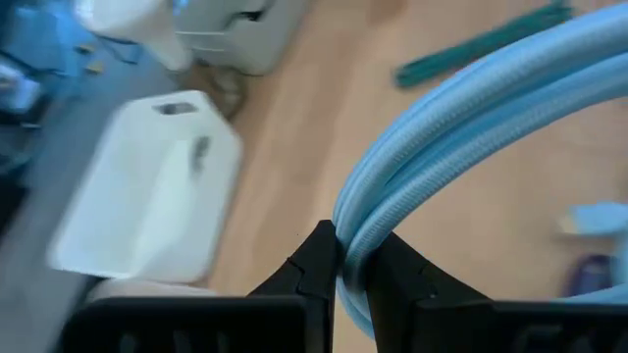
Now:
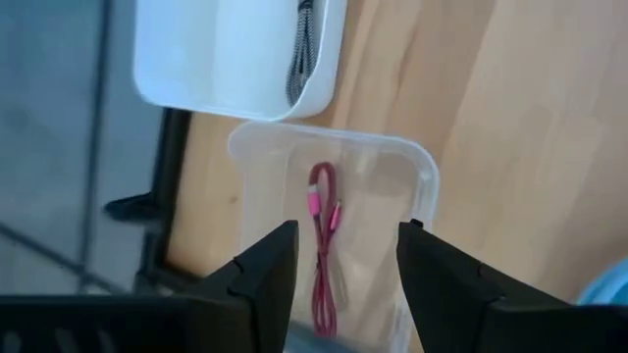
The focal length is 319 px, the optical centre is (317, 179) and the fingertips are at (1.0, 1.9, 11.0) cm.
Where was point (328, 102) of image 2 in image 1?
[203, 272]
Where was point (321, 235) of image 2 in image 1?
out of view
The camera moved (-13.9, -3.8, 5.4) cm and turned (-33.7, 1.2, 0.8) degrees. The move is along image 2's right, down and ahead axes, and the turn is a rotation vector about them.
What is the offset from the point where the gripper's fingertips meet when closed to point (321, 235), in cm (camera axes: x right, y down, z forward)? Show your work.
Same point in image 1: out of view, so can't triangulate
Depth by eye ≈ 28.4 cm
Right of the camera = (x - centre x) * depth / focal length = (321 - 317) * 28.4 / 319 = 0.4 cm
Down from the camera = (y - centre y) * depth / focal length = (235 - 179) * 28.4 / 319 = 5.0 cm
From the fingertips = (right, down, depth) - fingertips = (0.4, 5.0, 28.4) - (1.0, 1.9, 11.0) = (-0.6, 3.1, 17.4) cm
Would the fingertips close on that exact spot? no
